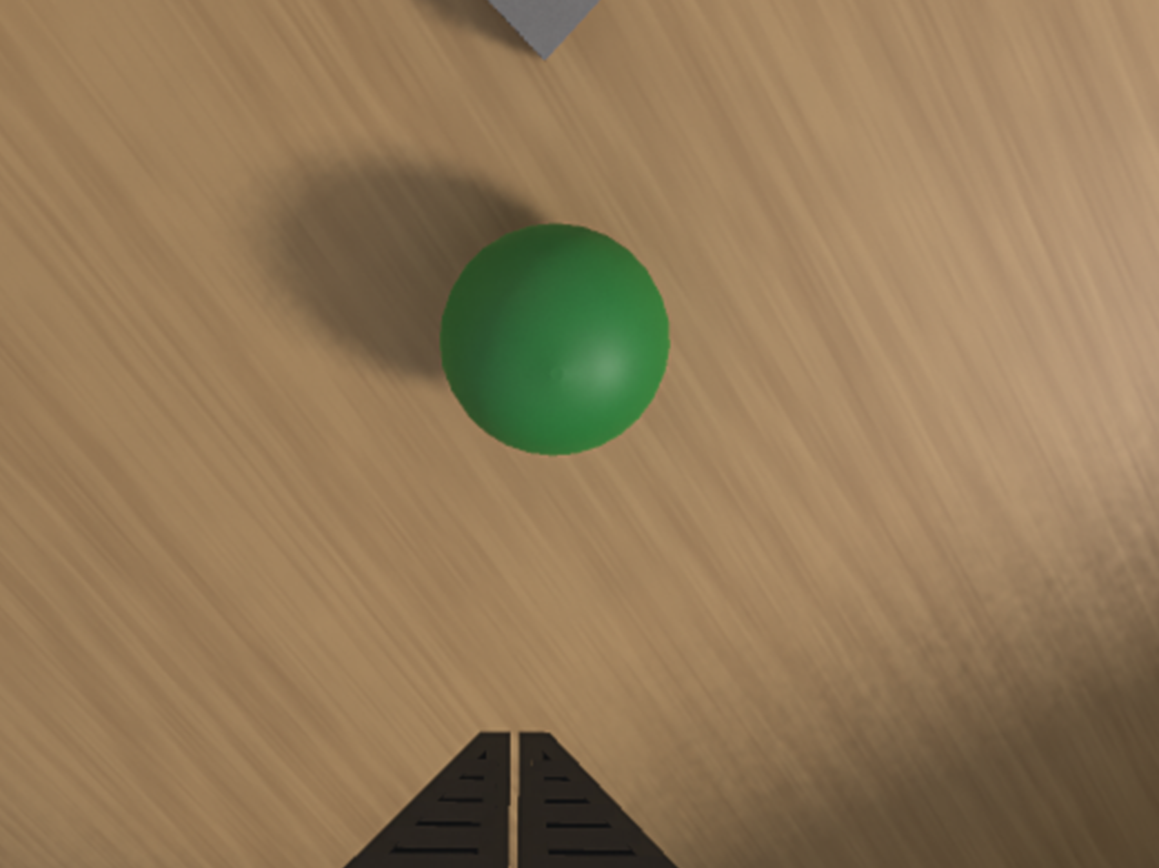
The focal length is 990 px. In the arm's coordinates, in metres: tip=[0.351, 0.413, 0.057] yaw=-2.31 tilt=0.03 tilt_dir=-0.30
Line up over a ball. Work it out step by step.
Ball: at (553, 338)
Spot straight below the gripper: (526, 401)
Offset right in the image ≈ 0.007 m
Offset up in the image ≈ 0.019 m
Image right, in the arm's axes = (cos(yaw), sin(yaw)) = (cos(-2.31), sin(-2.31)) = (-0.674, -0.739)
Image up, in the arm's axes = (-sin(yaw), cos(yaw)) = (0.739, -0.674)
Move = offset right × image right + offset up × image up = 0.007 × (-0.674, -0.739) + 0.019 × (0.739, -0.674) = (0.009, -0.018) m
New position = tip + move = (0.351, 0.413) + (0.009, -0.018) = (0.360, 0.395) m
Length of the move = √(0.009² + (-0.018)²) = 0.02012 m
Lined up to begin with (within 0.02 m)? 0.02012 ≥ 0.02, so no
